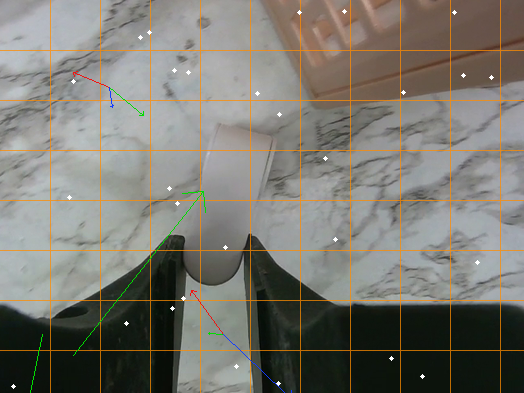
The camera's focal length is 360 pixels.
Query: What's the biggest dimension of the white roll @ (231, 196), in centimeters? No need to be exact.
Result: 6
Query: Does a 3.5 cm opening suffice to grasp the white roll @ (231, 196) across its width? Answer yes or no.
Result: Yes
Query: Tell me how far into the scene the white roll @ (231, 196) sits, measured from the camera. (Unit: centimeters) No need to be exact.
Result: 13
